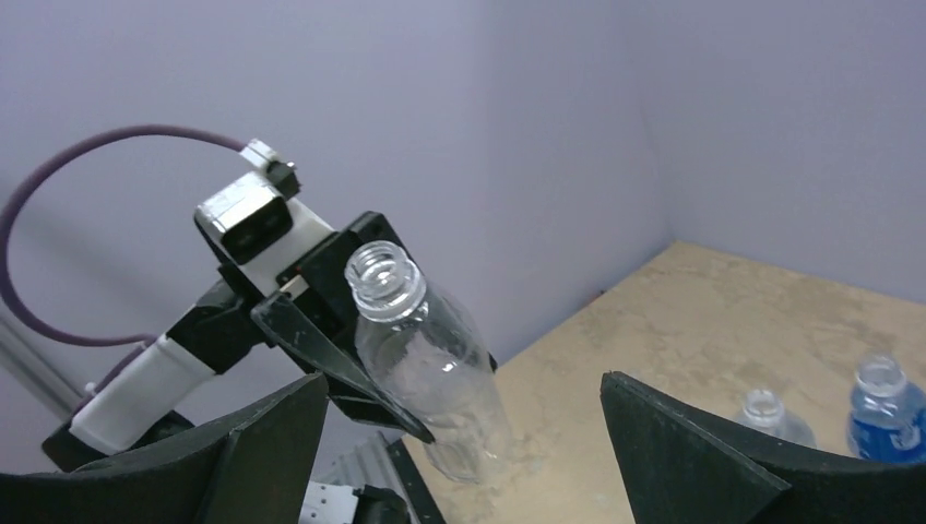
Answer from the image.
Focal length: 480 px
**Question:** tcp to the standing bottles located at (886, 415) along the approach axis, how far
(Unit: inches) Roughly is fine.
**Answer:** It's 4 in.

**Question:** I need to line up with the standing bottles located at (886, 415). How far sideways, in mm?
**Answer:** About 340 mm to the right, I think.

